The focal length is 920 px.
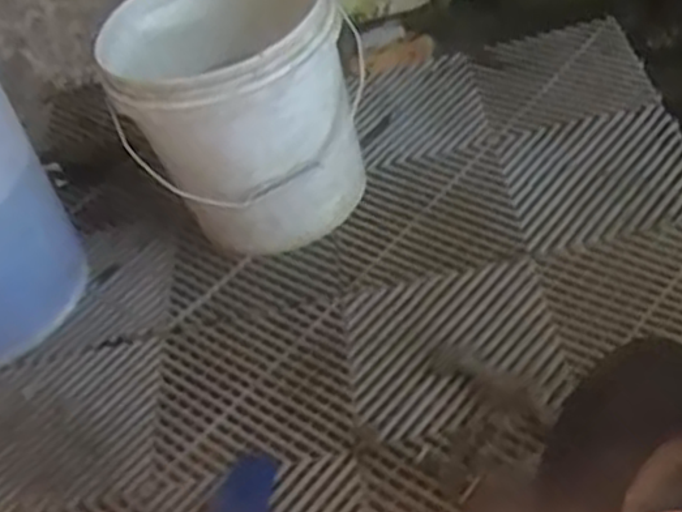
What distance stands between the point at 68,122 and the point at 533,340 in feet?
2.622

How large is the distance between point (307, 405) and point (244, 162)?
25.1 centimetres

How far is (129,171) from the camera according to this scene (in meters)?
1.264

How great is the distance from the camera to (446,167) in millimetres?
1092

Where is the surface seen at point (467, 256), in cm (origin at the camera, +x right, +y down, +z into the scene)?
(13.6, 0.1, 97.8)

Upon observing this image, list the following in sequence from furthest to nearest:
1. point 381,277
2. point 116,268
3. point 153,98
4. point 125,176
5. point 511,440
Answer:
point 125,176 > point 116,268 > point 381,277 > point 153,98 > point 511,440

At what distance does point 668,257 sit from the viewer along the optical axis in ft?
2.993

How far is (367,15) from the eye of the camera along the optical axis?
54.51 inches

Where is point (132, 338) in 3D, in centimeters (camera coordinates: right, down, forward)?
(-22.5, 9.0, 99.2)

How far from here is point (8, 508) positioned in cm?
85.4

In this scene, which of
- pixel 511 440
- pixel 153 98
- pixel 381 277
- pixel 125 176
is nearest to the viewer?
pixel 511 440

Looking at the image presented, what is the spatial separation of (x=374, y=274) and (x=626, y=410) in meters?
0.437

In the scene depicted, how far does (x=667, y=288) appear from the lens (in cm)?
88.7

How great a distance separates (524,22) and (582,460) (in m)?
0.850

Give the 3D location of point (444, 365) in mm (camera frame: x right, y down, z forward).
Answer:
(98, 104, 865)

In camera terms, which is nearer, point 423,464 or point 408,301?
point 423,464

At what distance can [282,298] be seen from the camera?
99.2 centimetres

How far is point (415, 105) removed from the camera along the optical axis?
47.11 inches

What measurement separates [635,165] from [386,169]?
28.8 centimetres

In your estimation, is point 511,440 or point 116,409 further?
point 116,409

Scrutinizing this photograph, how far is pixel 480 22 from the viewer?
1332 millimetres

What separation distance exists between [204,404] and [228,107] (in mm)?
290

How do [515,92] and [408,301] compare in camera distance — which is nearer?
[408,301]
